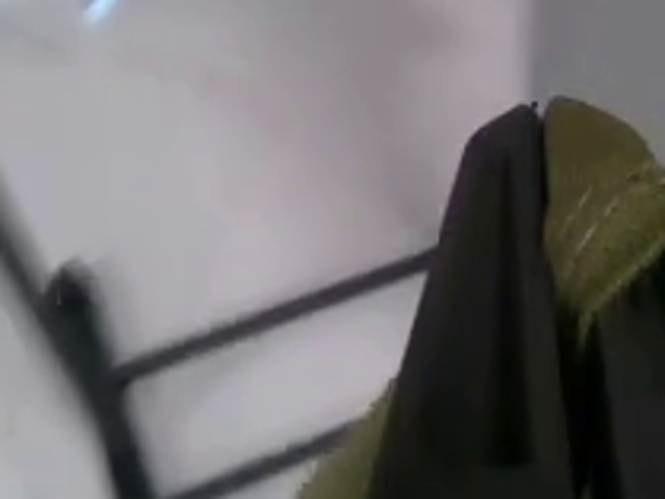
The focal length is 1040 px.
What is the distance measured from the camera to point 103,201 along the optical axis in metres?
1.125

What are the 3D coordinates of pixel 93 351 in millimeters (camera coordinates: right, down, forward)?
(-217, 93, 1007)

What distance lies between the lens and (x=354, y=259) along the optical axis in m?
1.074

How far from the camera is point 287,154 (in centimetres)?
115.1

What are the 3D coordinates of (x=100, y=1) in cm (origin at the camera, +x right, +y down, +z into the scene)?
(-27.9, -30.4, 128.8)

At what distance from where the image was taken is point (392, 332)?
102.2 cm

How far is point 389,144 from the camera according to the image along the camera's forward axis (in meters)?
1.155

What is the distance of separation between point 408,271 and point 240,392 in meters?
0.203

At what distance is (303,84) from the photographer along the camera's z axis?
3.963 ft

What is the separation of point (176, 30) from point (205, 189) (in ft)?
0.805

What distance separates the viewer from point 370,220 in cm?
109.8

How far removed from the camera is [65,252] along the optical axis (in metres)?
1.091

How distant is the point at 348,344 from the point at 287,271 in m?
0.104

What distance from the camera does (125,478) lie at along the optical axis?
2.999ft

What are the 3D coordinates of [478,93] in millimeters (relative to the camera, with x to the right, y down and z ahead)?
(171, -181, 1187)
